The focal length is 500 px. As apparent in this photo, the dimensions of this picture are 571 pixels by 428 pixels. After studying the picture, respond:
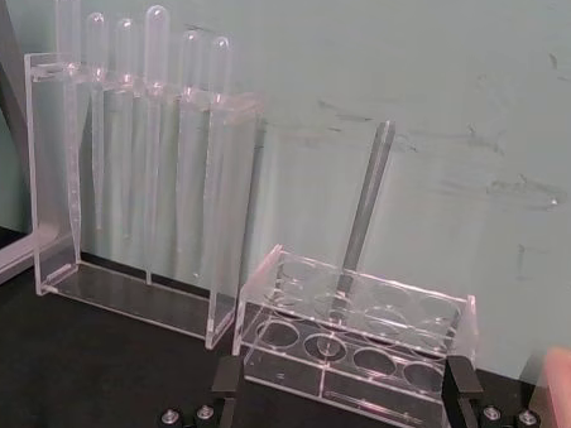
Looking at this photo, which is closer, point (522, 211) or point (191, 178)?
point (522, 211)

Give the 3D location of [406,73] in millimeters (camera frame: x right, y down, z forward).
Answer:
(83, -97, 337)

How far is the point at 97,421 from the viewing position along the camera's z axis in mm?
309

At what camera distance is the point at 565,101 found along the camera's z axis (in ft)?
1.01

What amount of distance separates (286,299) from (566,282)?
214 millimetres

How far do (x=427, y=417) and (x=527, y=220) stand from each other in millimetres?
155

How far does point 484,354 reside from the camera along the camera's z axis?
39.1cm

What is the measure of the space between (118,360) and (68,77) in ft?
0.66

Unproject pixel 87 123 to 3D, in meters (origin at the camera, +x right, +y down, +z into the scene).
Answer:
(-0.159, -0.074, 0.413)

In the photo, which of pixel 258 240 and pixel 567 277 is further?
pixel 258 240

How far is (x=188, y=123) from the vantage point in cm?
40.2

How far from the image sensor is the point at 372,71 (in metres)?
0.34

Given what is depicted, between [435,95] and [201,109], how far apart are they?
0.519 ft

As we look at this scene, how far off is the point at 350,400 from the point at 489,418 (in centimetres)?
21.9

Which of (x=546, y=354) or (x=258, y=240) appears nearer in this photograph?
(x=546, y=354)

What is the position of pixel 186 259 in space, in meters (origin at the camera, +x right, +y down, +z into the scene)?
(-0.088, 0.040, 0.450)

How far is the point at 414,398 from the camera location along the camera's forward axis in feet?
1.14

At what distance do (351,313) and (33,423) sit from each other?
0.23 metres

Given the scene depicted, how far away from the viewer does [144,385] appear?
33.8 cm

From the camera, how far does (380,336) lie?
39.4 centimetres

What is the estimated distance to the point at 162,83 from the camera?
340mm
